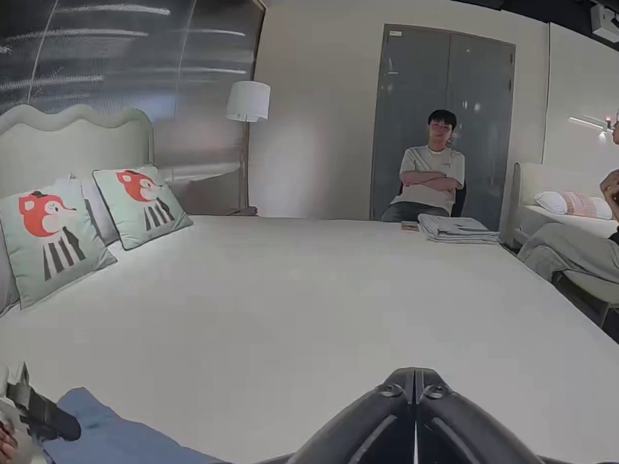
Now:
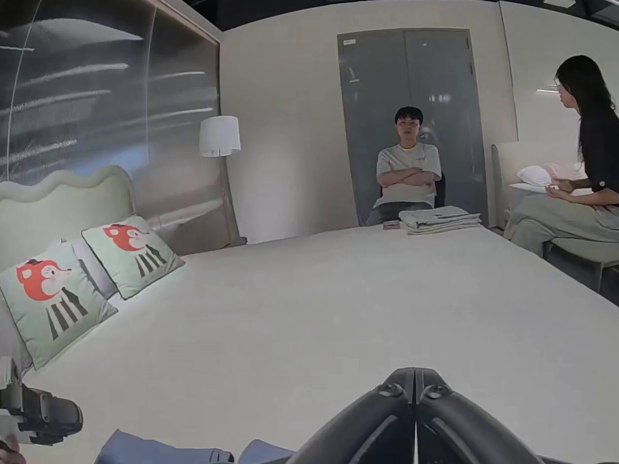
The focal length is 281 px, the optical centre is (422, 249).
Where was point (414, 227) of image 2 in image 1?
[434, 233]
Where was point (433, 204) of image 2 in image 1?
[450, 211]
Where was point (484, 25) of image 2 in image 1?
[530, 44]
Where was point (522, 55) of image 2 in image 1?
[562, 80]
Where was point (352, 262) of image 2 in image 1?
[370, 258]
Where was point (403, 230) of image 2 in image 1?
[422, 233]
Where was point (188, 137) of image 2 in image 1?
[218, 96]
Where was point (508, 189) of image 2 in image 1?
[523, 210]
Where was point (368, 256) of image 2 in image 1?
[386, 255]
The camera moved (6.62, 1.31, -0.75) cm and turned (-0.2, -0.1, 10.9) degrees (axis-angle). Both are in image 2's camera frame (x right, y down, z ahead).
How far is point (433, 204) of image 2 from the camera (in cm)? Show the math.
In image 1: (450, 211)
Lens distortion: small
With the camera's turn undone = (450, 211) rotated by (0.2, 0.1, -10.9) degrees = (443, 205)
Shift in x = 443 − 433 = 10 px
Pixels from centre = 443 − 422 = 21 px
Depth = (focal length × move right − pixels from centre × move ahead) / shift = (281 × 6.62 − 21 × (-0.75)) / 10 = (1860.22 − (-15.75)) / 10 = 1875.97 / 10 = 187.6 cm
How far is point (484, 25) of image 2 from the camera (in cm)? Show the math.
In image 1: (530, 44)
Lens distortion: too large to triangulate
Depth by eye ≈ 250.1 cm
